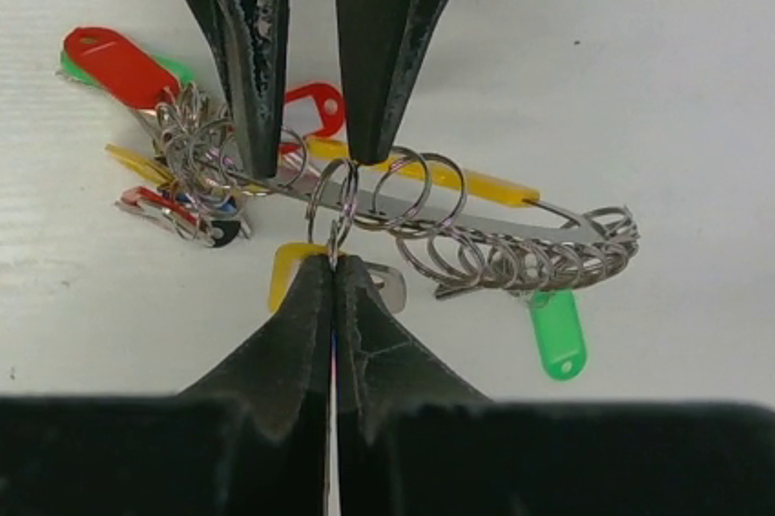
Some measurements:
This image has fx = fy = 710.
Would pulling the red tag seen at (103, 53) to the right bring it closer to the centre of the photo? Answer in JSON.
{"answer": "yes"}

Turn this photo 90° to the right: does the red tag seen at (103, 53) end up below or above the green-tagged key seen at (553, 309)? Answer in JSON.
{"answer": "above"}

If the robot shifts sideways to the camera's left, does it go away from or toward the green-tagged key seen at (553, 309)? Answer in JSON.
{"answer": "away from"}

